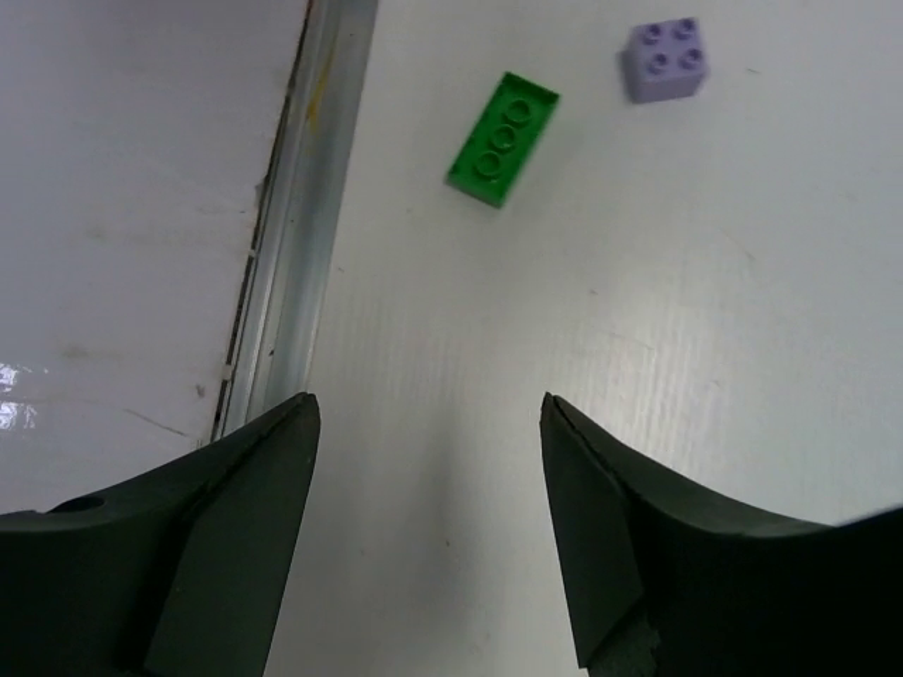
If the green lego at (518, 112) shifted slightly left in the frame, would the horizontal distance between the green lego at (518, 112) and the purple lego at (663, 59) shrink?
No
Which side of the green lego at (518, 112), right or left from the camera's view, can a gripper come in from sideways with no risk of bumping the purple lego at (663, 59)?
Left
